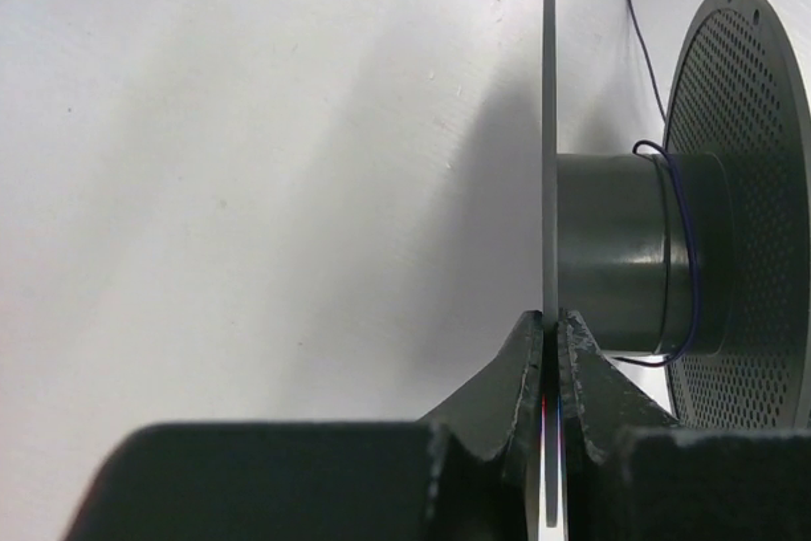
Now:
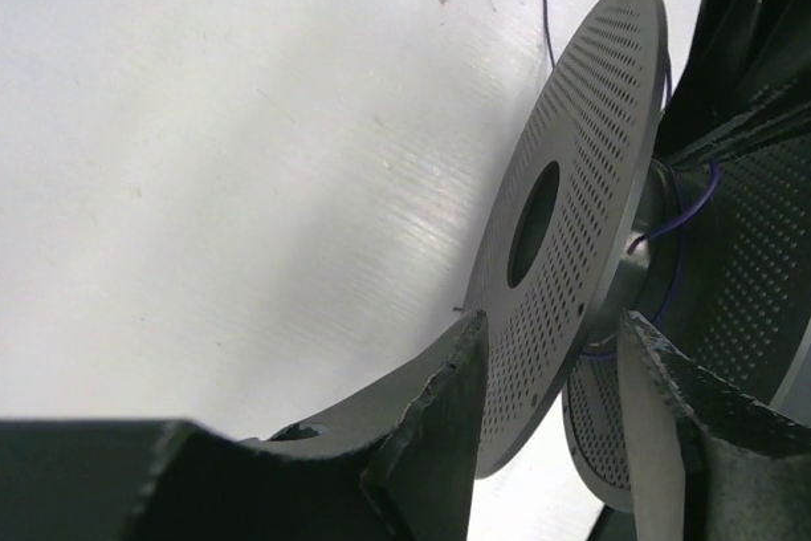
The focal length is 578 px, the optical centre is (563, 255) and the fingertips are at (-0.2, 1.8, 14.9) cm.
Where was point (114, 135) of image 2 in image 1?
[199, 151]
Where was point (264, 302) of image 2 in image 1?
[335, 302]
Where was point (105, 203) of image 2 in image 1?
[194, 215]
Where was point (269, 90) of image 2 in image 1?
[334, 99]
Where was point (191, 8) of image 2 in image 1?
[260, 24]
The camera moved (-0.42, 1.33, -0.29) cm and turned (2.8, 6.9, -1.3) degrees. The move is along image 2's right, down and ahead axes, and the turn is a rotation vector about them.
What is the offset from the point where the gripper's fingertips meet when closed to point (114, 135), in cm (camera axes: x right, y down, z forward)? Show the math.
Match in image 1: (199, 151)
Lens distortion: small
With the camera's turn undone = (199, 151) rotated by (-2.8, -6.9, 1.3) degrees = (99, 162)
Parallax in y = 162 − 135 = 27 px
Pixels from centre = 162 − 255 = -93 px
Depth = (focal length × move down − pixels from centre × move ahead) / parallax = (578 × 1.33 − (-93) × (-0.29)) / 27 = (768.74 − 26.97) / 27 = 741.77 / 27 = 27.5 cm
Right of the camera ≈ -21.7 cm
Down from the camera ≈ -5.8 cm
Offset = (right, down, depth) − fingertips = (-21.7, -5.8, 27.5) − (-0.2, 1.8, 14.9) = (-21.5, -7.6, 12.6) cm
Would closing now pinch that exact spot? no
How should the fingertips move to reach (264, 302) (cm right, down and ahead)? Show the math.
Match in image 1: (335, 302)
Lens distortion: small
With the camera's turn undone = (335, 302) rotated by (-2.8, -6.9, 1.3) degrees = (247, 328)
Parallax in y = 328 − 302 = 26 px
Pixels from centre = 328 − 255 = 73 px
Depth = (focal length × move down − pixels from centre × move ahead) / parallax = (578 × 1.33 − 73 × (-0.29)) / 26 = (768.74 − (-21.17)) / 26 = 789.91 / 26 = 30.4 cm
Right of the camera ≈ -15.9 cm
Down from the camera ≈ 2.5 cm
Offset = (right, down, depth) − fingertips = (-15.9, 2.5, 30.4) − (-0.2, 1.8, 14.9) = (-15.7, 0.7, 15.5) cm
Would closing now pinch that exact spot? no
